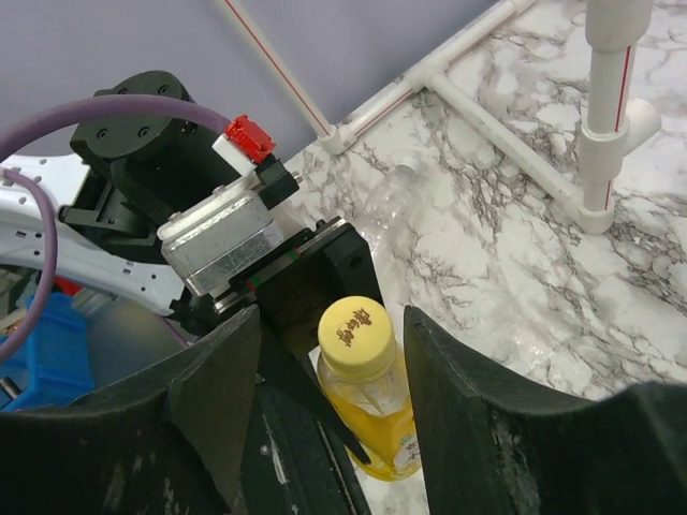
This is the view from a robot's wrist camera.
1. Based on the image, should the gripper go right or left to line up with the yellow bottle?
right
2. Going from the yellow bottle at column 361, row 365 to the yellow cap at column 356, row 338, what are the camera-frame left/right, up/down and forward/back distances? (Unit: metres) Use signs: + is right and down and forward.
-0.002, -0.009, 0.005
